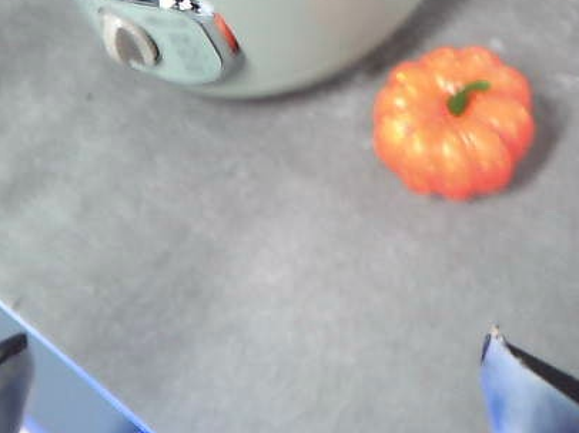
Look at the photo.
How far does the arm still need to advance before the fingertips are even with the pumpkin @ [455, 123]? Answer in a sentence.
Along the gripper's pointing direction, the pumpkin @ [455, 123] lies ahead of the fingertips by 209 millimetres.
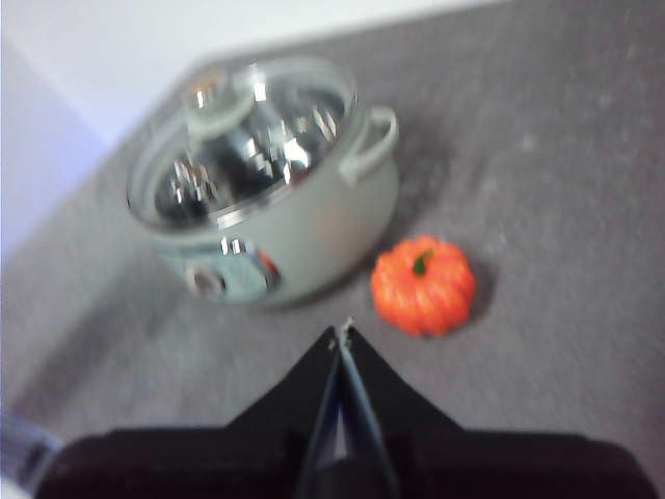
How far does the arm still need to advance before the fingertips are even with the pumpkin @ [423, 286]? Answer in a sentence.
Along the gripper's pointing direction, the pumpkin @ [423, 286] lies ahead of the fingertips by 204 millimetres.
